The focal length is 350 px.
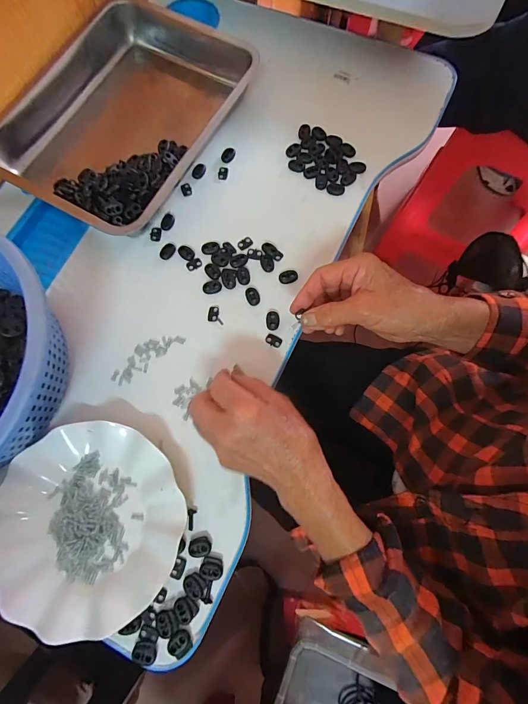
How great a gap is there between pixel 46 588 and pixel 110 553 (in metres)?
0.062

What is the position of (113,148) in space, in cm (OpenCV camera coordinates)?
(-21.2, -28.7, 49.2)

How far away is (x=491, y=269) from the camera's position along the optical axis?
0.789m

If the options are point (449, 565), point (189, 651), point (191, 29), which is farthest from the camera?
point (191, 29)

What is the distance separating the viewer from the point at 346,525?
28.0 cm

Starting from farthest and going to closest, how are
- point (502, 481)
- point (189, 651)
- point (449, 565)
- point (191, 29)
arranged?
point (191, 29), point (449, 565), point (189, 651), point (502, 481)

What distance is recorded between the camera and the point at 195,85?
0.513m

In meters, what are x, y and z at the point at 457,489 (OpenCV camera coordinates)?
(0.177, 0.126, 0.320)

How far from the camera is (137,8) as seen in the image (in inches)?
18.27

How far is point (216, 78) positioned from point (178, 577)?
0.610m

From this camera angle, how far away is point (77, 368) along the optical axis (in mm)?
387

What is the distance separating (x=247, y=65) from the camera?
1.477 ft

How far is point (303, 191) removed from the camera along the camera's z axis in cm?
43.5

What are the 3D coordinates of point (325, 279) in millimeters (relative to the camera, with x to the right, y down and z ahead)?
(58, -68, 329)

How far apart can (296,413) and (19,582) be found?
29.8 centimetres

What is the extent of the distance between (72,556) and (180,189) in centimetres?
42.4

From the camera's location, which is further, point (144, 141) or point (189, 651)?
point (144, 141)

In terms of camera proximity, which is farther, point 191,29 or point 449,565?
point 191,29

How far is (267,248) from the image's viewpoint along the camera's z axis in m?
0.409

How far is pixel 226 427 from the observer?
28.1 centimetres

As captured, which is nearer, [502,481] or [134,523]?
[502,481]

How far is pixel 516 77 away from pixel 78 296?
75.1cm

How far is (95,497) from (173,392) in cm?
12.5
